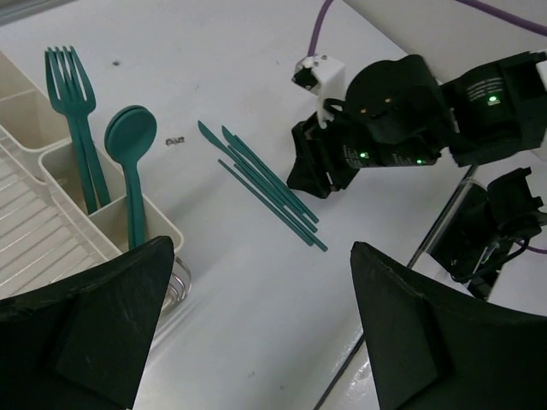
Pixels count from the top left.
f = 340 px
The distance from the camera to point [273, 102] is 23in.
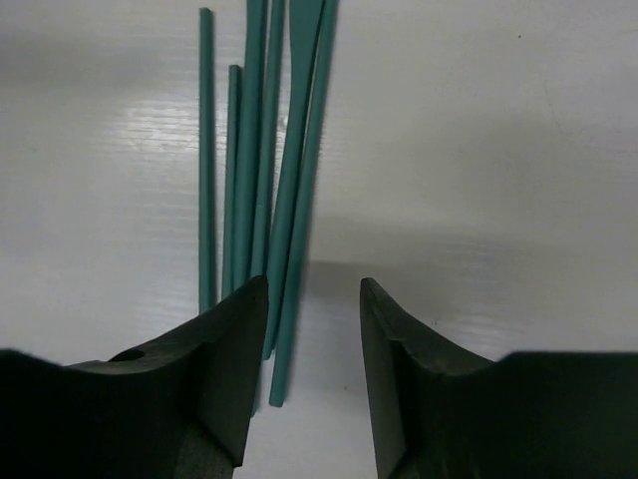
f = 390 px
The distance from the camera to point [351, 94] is 6in.
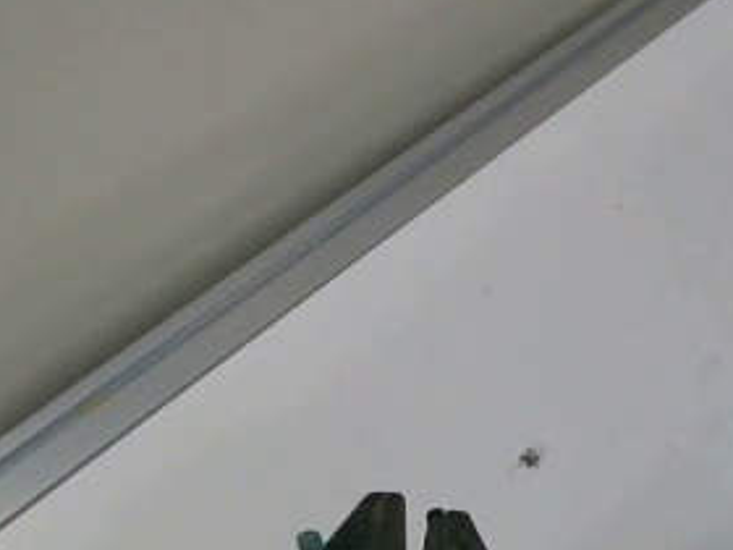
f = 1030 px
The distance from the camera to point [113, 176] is 19in.
